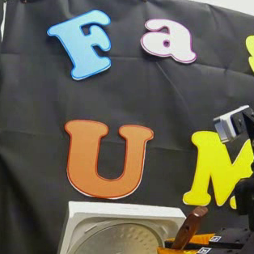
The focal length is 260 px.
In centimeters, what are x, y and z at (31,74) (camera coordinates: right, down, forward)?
(-34.3, -23.4, 92.6)

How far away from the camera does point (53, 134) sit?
0.885 m

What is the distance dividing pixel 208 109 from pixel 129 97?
298 mm

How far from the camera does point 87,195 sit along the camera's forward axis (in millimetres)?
850

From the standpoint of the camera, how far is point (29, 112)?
2.927 ft

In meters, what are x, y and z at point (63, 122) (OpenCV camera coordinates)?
(-0.225, -0.018, 0.902)

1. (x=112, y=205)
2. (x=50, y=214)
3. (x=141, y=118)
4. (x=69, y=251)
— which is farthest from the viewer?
(x=141, y=118)

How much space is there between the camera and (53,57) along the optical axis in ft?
3.128

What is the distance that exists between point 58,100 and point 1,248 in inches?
26.01

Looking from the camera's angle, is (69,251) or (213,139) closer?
(69,251)

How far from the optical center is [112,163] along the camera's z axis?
0.885 metres

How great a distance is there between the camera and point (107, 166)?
34.66 inches

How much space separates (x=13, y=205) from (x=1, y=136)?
295mm

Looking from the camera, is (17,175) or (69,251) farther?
(17,175)

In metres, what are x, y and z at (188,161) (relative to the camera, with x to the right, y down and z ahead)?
(0.223, 0.121, 0.888)

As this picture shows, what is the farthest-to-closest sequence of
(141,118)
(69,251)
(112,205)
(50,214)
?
(141,118) → (50,214) → (112,205) → (69,251)

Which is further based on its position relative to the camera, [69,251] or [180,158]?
[180,158]

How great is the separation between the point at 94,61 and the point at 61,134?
0.347 m

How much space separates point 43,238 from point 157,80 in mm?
763

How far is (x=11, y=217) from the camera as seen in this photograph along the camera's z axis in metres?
0.790

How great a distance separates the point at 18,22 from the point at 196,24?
0.749m

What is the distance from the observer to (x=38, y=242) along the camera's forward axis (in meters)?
0.779

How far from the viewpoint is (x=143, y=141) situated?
0.907m
